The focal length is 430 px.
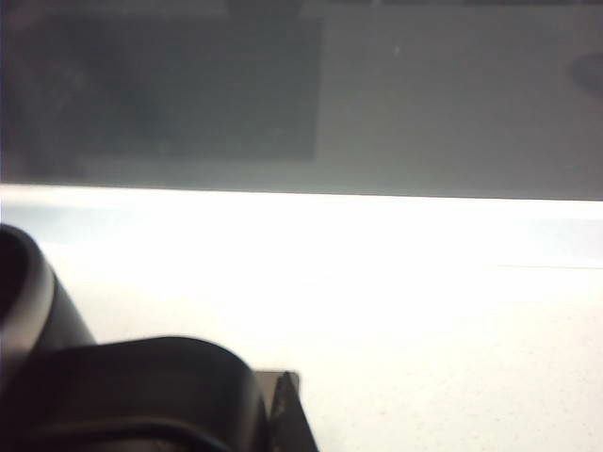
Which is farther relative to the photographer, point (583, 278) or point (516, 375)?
point (583, 278)

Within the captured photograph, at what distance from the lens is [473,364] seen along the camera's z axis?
0.288 meters

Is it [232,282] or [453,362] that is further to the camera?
[232,282]

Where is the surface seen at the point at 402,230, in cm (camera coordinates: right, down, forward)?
(7.6, 0.4, 33.8)

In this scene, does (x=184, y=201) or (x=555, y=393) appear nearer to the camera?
(x=555, y=393)

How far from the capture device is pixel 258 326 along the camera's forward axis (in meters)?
0.314

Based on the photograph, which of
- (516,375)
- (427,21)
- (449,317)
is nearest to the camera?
(427,21)

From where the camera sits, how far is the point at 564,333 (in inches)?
11.98

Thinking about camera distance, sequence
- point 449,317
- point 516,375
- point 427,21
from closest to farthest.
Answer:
1. point 427,21
2. point 516,375
3. point 449,317

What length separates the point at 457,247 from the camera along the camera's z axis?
1.139 feet

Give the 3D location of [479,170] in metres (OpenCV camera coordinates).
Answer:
(0.128, -0.040, 0.320)

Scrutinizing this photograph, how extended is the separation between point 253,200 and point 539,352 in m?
0.232

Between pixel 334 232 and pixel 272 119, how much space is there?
0.101m

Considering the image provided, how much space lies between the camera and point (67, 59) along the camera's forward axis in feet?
0.907

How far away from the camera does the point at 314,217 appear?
333 millimetres

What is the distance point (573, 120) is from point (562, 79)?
3.3 cm

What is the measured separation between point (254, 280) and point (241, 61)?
0.167m

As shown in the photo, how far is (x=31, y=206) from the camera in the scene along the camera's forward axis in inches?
13.65

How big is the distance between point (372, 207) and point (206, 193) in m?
0.133

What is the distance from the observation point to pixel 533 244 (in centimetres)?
34.1

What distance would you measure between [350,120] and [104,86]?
0.548ft

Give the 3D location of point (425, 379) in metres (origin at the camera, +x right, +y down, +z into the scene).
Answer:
(0.077, 0.101, 0.280)

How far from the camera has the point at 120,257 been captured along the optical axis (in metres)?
0.371
